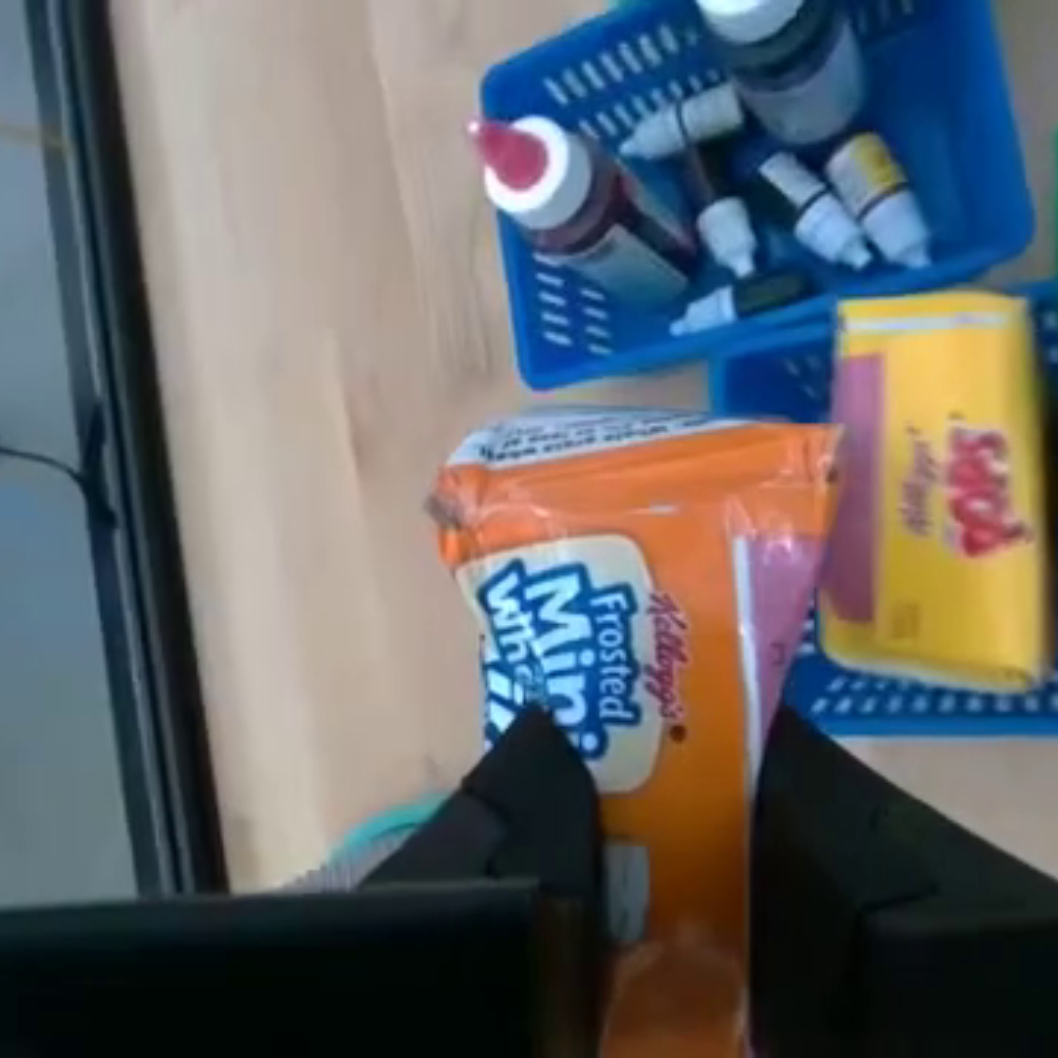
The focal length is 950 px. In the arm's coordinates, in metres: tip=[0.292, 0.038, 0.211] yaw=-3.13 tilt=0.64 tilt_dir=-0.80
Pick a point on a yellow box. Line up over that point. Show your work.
Yellow box: at (938, 577)
Spot straight below the gripper: (651, 704)
Gap right in the picture ≈ 0.023 m
Gap up in the picture ≈ 0.019 m
Picture right, in the arm's axes = (cos(yaw), sin(yaw)) = (cos(-3.13), sin(-3.13)) = (-1.000, -0.012)
Picture up, in the arm's axes = (-sin(yaw), cos(yaw)) = (0.012, -1.000)
Move = gap right × picture right + gap up × picture up = 0.023 × (-1.000, -0.012) + 0.019 × (0.012, -1.000) = (-0.023, -0.019) m
Target = tip + move = (0.292, 0.038) + (-0.023, -0.019) = (0.269, 0.019) m
Length of the move = √((-0.023)² + (-0.019)²) = 0.030 m
Already lined up (within 0.02 m)? 0.030 ≥ 0.02, so no
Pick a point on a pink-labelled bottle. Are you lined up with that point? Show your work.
Pink-labelled bottle: at (598, 224)
Spot straight below the gripper: (651, 704)
Gap right in the picture ≈ -0.071 m
Gap up in the picture ≈ 0.127 m
Picture right, in the arm's axes = (cos(yaw), sin(yaw)) = (cos(-3.13), sin(-3.13)) = (-1.000, -0.012)
Picture up, in the arm's axes = (-sin(yaw), cos(yaw)) = (0.012, -1.000)
Move = gap right × picture right + gap up × picture up = -0.071 × (-1.000, -0.012) + 0.127 × (0.012, -1.000) = (0.073, -0.126) m
Target = tip + move = (0.292, 0.038) + (0.073, -0.126) = (0.365, -0.088) m
Length of the move = √(0.073² + (-0.126)²) = 0.146 m
Lined up (within 0.02 m)? 0.146 ≥ 0.02, so no
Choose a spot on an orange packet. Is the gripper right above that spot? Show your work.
Orange packet: at (630, 518)
Spot straight below the gripper: (651, 704)
Gap right in the picture ≈ 0.008 m (measured parallel to the ground, though from here the point appears left of the landing spot)
Gap up in the picture ≈ 0.018 m
Picture right, in the arm's axes = (cos(yaw), sin(yaw)) = (cos(-3.13), sin(-3.13)) = (-1.000, -0.012)
Picture up, in the arm's axes = (-sin(yaw), cos(yaw)) = (0.012, -1.000)
Move = gap right × picture right + gap up × picture up = 0.008 × (-1.000, -0.012) + 0.018 × (0.012, -1.000) = (-0.008, -0.018) m
Target = tip + move = (0.292, 0.038) + (-0.008, -0.018) = (0.284, 0.020) m
Length of the move = √((-0.008)² + (-0.018)²) = 0.01970 m
Lined up (within 0.02 m)? 0.01970 < 0.02, so yes
